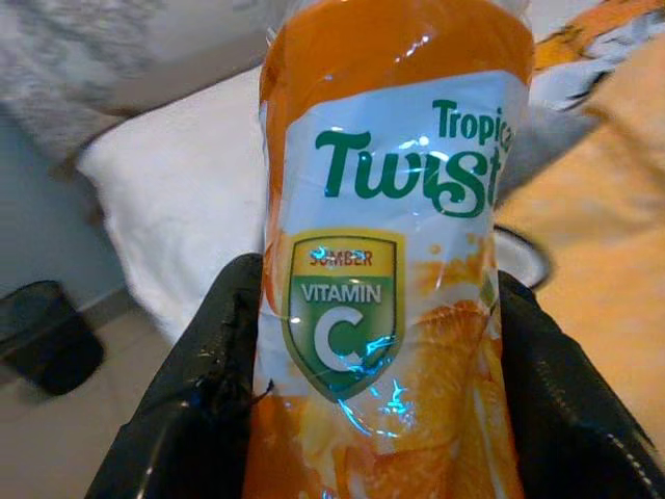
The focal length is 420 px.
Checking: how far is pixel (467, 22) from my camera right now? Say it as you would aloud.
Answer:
six centimetres
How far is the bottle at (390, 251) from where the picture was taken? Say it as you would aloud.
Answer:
six centimetres
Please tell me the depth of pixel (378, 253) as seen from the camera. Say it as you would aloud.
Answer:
six centimetres
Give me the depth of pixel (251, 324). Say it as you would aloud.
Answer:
seven centimetres
